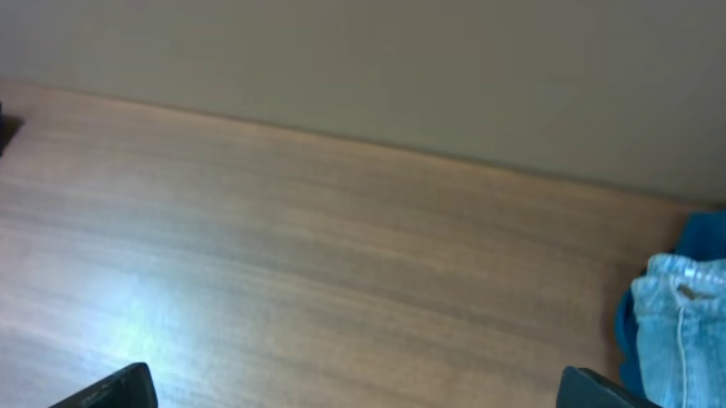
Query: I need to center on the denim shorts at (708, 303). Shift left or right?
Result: Right
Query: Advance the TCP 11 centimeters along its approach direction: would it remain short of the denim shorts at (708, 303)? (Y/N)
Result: Y
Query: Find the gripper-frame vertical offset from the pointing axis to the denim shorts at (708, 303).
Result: Down by 15.6 centimeters
